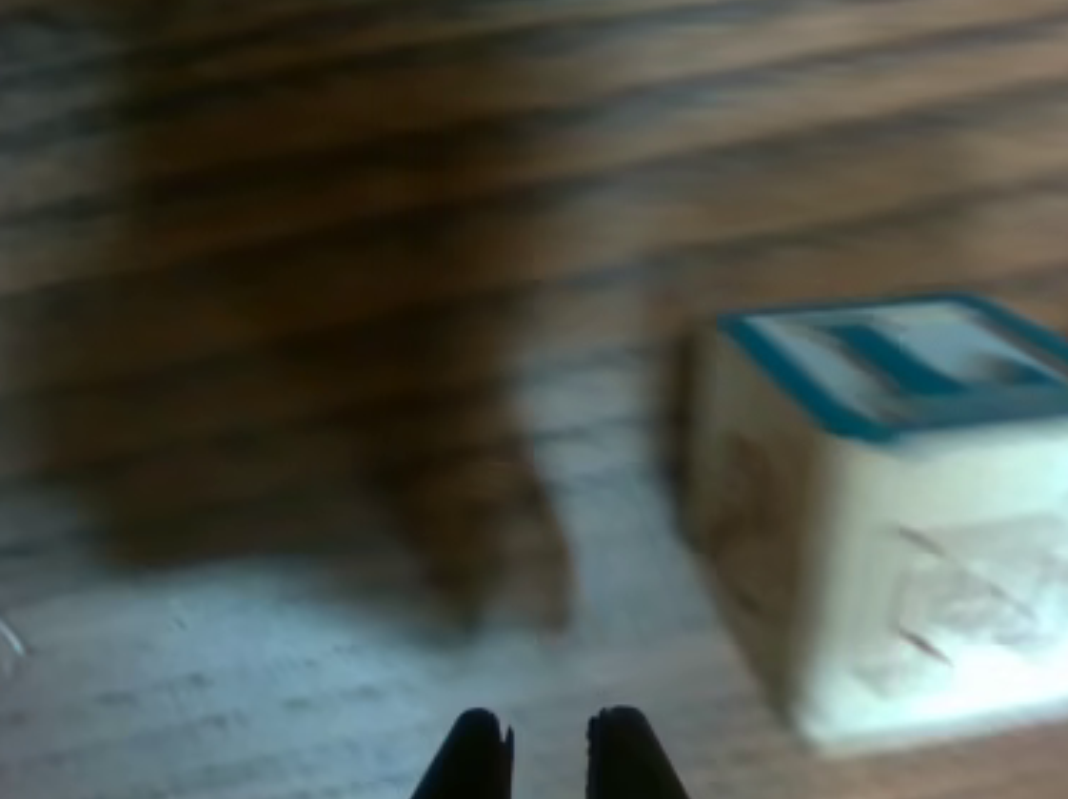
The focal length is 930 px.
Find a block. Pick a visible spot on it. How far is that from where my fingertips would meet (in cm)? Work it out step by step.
Where the fingertips would meet: pixel (527, 758), depth ≈ 9.5 cm
Block: pixel (943, 469), depth ≈ 7.0 cm
Ahead = object depth - fingertip depth = 7.0 - 9.5 = -2.5 cm
Right of the fingertips ≈ 3.2 cm
Down from the fingertips ≈ -3.1 cm
Straight-line distance = √(ahead² + right² + down²) = √((-2.5)² + 3.2² + (-3.1)²) = 5.1 cm
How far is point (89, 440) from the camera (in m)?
0.087
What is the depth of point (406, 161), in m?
0.081
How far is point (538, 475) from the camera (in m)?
0.098
